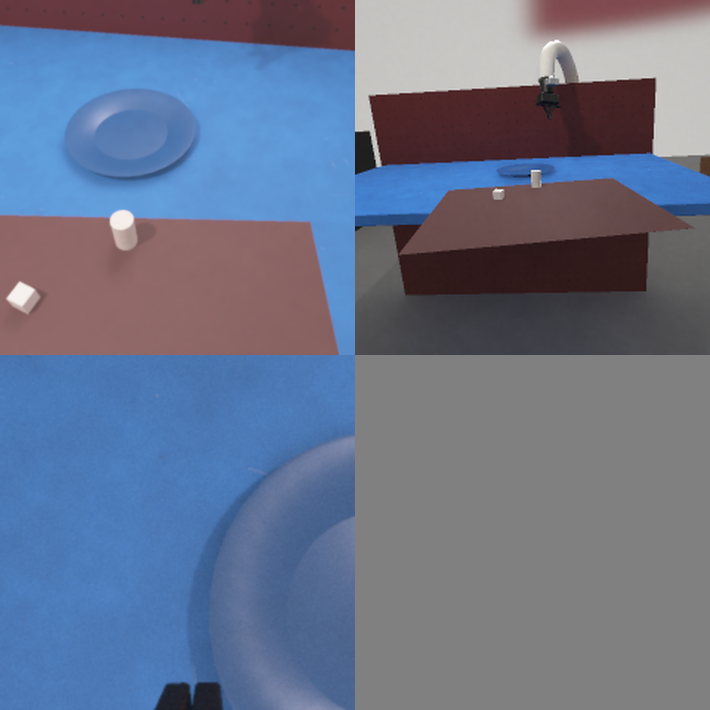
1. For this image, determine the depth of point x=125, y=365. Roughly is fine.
About 33 cm.
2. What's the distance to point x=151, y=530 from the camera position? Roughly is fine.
About 31 cm.
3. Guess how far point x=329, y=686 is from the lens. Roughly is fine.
About 29 cm.
